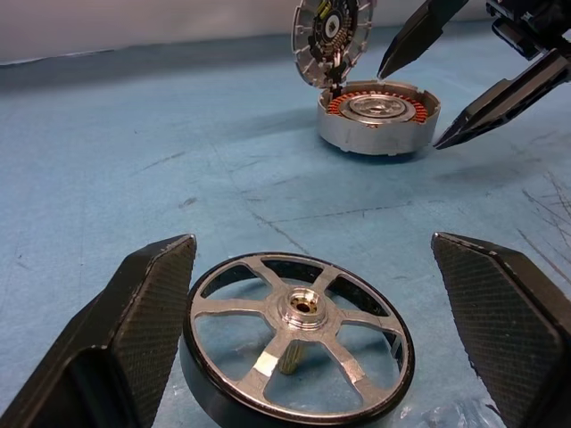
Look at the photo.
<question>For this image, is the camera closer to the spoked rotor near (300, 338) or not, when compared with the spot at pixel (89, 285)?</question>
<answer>Yes</answer>
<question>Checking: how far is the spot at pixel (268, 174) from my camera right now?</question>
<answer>Around 256 mm</answer>
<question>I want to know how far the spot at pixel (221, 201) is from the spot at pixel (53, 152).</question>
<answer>Around 163 mm</answer>
